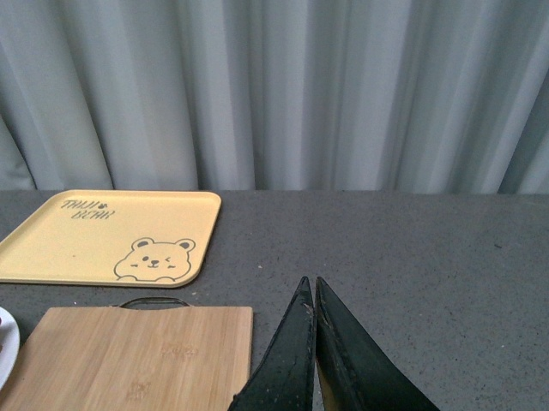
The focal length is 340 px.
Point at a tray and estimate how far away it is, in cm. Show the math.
Position in the image: (94, 237)
Edge pixels: (8, 236), (208, 240)
Span in pixels = √((208 - 8)² + (240 - 236)²) = 200 px
Actual span ≈ 31.3 cm
Distance = focal length · actual span / span in pixels = 340 · 31.3 / 200 = 53.2 cm
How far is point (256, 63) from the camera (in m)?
0.565
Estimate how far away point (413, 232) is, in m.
0.540
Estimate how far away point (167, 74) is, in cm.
54.4
